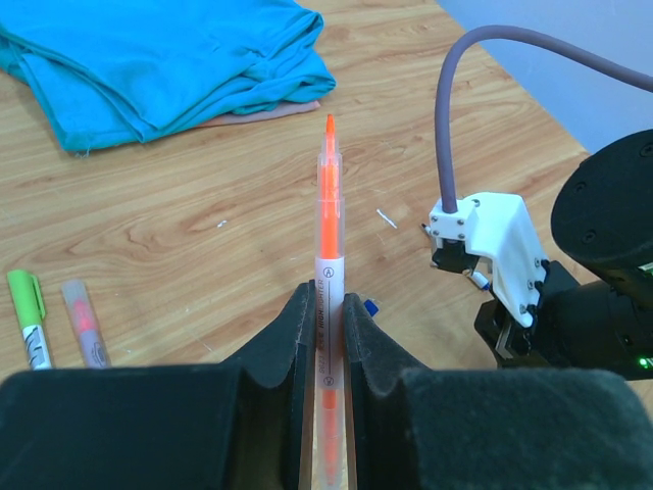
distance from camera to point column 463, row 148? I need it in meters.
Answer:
0.485
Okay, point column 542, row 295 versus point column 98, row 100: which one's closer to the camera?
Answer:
point column 542, row 295
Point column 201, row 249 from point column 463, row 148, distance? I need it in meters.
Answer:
0.337
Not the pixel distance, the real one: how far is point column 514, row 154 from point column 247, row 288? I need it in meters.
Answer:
0.392
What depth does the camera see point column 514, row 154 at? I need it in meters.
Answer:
0.511
